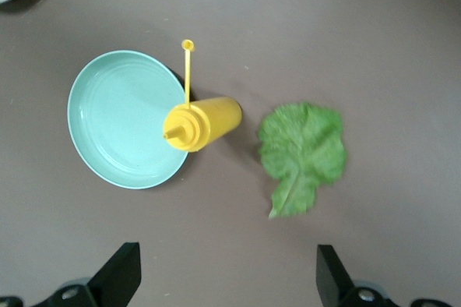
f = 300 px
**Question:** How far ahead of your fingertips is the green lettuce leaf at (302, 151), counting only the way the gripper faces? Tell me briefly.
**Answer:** Roughly 240 millimetres ahead of the tips.

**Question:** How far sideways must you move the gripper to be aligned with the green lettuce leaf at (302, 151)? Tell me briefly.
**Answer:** Maybe 81 millimetres to the right.

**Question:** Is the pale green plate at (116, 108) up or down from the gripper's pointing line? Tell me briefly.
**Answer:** Move the gripper up.

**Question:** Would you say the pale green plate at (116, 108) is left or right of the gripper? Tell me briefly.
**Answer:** Easy: left.

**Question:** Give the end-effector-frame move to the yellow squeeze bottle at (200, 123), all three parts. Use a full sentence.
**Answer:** Move the gripper 35 millimetres to the left, 63 millimetres up and 123 millimetres forward.

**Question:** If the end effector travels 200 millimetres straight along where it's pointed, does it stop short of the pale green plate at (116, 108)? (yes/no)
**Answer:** Yes.

